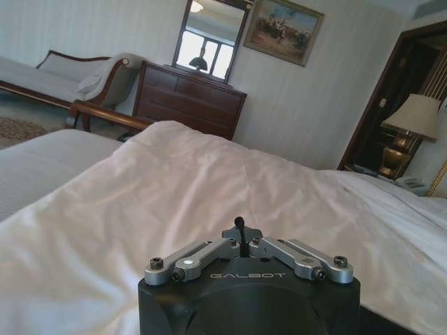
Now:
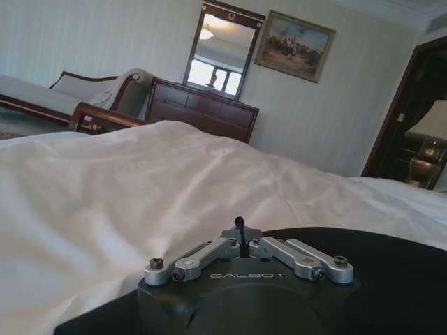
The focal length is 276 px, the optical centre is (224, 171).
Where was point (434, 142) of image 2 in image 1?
[406, 132]
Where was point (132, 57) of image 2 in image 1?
[120, 37]
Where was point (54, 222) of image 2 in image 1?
[94, 264]
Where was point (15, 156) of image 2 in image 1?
[56, 208]
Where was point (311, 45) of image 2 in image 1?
[299, 28]
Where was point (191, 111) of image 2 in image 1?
[180, 95]
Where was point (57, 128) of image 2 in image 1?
[47, 109]
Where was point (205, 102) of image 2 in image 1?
[194, 86]
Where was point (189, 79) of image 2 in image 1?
[178, 61]
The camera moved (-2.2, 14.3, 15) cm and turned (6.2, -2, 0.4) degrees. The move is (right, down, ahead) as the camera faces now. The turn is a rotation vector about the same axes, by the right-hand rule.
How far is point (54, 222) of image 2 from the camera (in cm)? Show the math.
Same point in image 1: (94, 264)
Lens distortion: small
With the camera's turn undone = (94, 264) rotated by (-6.2, 2, -0.4) degrees = (101, 298)
Parallax in y = 298 − 222 = 76 px
Pixels from centre = 298 − 171 = 127 px
Depth = (focal length × move down − pixels from centre × move ahead) ÷ parallax = (276 × 14.3 − 127 × 15) ÷ 76 = (3946.8 − 1905) ÷ 76 = 2041.8 ÷ 76 = 26.9 cm
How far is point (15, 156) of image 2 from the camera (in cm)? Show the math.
Same point in image 1: (56, 208)
Lens distortion: small
With the camera's turn undone = (56, 208) rotated by (-6.2, 2, -0.4) degrees = (66, 239)
Parallax in y = 239 − 156 = 83 px
Pixels from centre = 239 − 171 = 68 px
Depth = (focal length × move down − pixels from centre × move ahead) ÷ parallax = (276 × 14.3 − 68 × 15) ÷ 83 = (3946.8 − 1020) ÷ 83 = 2926.8 ÷ 83 = 35.3 cm
